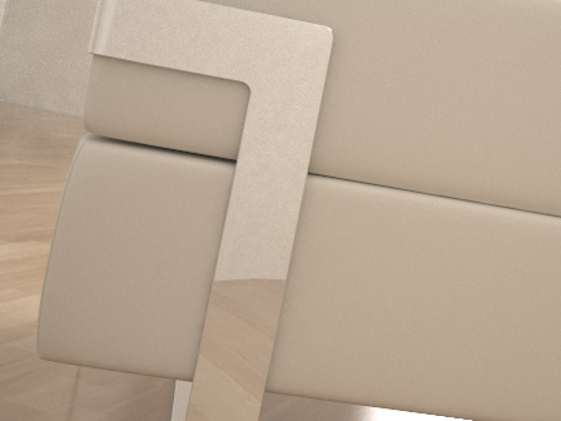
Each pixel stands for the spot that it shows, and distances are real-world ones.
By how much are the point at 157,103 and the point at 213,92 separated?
0.05 m

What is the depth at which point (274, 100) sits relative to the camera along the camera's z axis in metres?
0.95

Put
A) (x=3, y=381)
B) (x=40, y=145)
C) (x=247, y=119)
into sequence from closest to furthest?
(x=247, y=119) → (x=3, y=381) → (x=40, y=145)

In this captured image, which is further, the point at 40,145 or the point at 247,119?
the point at 40,145

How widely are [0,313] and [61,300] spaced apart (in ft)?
3.03

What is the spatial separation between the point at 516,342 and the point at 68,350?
1.26 ft

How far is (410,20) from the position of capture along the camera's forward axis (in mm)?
952

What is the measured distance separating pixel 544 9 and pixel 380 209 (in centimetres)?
23

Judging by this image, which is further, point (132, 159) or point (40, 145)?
point (40, 145)

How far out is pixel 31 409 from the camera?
1439mm

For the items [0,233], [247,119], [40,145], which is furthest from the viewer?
[40,145]

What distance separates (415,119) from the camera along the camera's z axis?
96cm

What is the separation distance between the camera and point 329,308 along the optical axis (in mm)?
981

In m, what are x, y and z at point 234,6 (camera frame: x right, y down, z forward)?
(-0.04, -0.17, 0.94)

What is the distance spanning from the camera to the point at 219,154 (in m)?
0.96

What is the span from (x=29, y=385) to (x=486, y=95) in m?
0.82

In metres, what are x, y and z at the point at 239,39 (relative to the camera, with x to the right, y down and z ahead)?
(-0.04, -0.15, 0.94)

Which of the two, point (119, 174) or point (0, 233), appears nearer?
point (119, 174)

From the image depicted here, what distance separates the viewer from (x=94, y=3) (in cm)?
609

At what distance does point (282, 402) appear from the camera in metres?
1.63

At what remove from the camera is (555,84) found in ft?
3.17

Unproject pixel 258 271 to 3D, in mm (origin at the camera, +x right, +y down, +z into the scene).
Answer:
(-17, 50, 968)

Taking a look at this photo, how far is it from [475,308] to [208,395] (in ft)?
0.79
